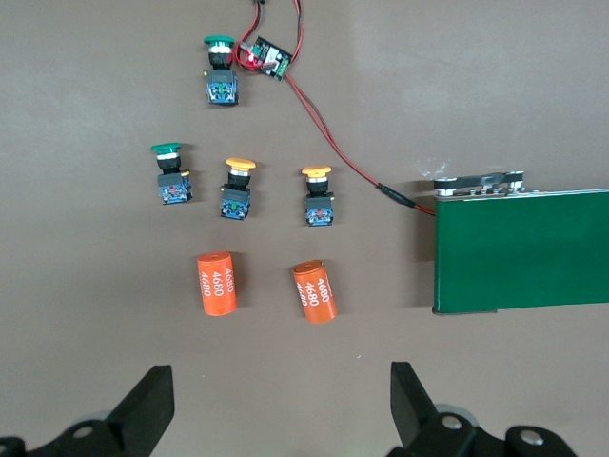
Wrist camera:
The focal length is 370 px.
horizontal and vertical fingertip correction for the green-capped buttons at column 169, row 173 - 6.7 inches to the left; 4.4 inches up
the orange-capped buttons at column 239, row 188 horizontal side vs hand - left
gripper advance to level with the green-capped buttons at column 169, row 173 - 12.9 inches
gripper advance to level with the orange-capped buttons at column 239, row 188 - 13.0 inches
hand-cam up/down offset from the tool axis to the orange-capped buttons at column 239, row 188 - 3.6 inches up
